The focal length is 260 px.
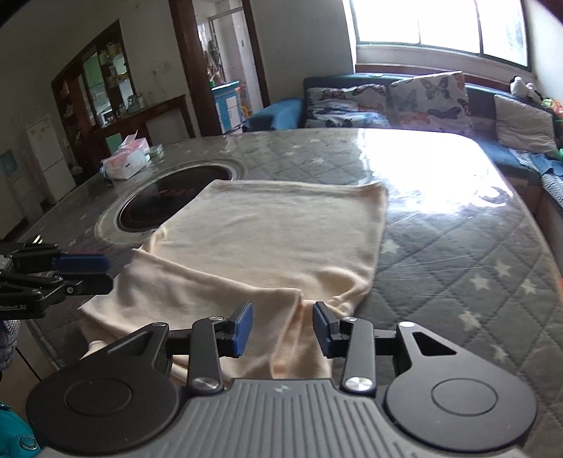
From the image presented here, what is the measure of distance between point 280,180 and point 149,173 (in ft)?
1.31

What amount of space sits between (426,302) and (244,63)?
189.42 inches

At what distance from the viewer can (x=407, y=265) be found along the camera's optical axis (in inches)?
8.90

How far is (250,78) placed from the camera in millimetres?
3968

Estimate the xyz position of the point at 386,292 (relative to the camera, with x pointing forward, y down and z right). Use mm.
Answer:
(207, 40, 88)

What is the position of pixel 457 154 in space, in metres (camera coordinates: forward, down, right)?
(0.406, -0.177, 0.345)

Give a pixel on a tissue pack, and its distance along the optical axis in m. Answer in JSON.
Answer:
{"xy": [125, 162], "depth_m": 0.579}

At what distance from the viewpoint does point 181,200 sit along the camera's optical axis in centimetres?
42.3

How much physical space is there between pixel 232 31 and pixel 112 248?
465.0 cm

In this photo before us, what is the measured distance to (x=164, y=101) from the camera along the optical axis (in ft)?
7.73

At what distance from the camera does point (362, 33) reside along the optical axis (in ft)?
6.38

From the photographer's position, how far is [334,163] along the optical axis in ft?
1.40

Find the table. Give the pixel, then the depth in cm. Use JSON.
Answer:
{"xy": [457, 254], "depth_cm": 22.1}

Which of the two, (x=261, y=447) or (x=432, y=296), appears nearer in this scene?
(x=261, y=447)

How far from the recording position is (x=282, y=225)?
30.2 centimetres

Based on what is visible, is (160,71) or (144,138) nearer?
(144,138)

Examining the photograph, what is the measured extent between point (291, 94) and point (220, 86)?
1.47 meters

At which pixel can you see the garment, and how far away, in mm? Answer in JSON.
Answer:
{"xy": [267, 240], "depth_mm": 285}

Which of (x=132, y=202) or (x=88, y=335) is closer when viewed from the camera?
(x=88, y=335)

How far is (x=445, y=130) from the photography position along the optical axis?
4.754ft

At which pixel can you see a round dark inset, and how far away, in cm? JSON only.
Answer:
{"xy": [176, 201], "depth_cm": 42.7}
